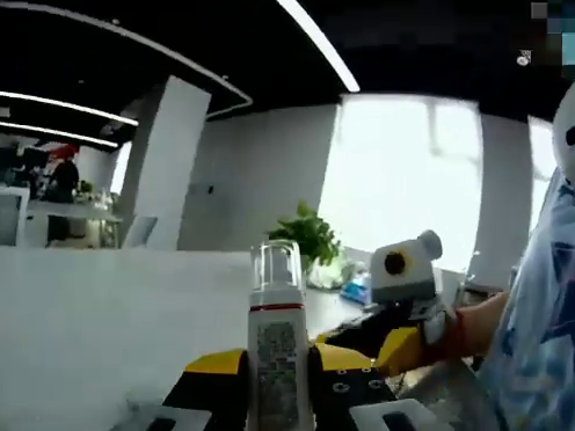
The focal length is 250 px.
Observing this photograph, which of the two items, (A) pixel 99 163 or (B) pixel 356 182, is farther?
(A) pixel 99 163

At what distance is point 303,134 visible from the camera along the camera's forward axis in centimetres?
308.7

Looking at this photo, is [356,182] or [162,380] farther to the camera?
[356,182]

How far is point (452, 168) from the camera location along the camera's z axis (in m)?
2.09

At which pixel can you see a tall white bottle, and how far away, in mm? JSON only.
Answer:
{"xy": [278, 374], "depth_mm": 87}

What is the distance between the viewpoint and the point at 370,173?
8.419 feet

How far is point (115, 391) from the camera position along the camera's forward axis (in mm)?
216

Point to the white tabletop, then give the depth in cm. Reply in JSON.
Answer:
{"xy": [96, 318], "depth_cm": 38.0}

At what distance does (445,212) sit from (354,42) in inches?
77.86

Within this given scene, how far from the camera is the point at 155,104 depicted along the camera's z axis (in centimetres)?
264.5

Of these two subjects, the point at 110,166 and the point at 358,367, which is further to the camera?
the point at 110,166

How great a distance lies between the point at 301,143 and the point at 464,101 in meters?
2.14

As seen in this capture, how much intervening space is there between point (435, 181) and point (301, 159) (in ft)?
5.31

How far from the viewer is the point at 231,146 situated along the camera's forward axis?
3.71 meters

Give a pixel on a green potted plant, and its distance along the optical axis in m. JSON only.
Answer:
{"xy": [306, 236], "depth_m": 1.215}

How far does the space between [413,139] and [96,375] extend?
9.496ft

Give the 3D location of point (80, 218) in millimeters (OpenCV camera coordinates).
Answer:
(-2054, -23, 1819)

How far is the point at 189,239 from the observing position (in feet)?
12.11

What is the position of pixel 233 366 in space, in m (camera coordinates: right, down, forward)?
(-0.021, 0.060, 0.083)

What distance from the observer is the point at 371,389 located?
0.210 feet
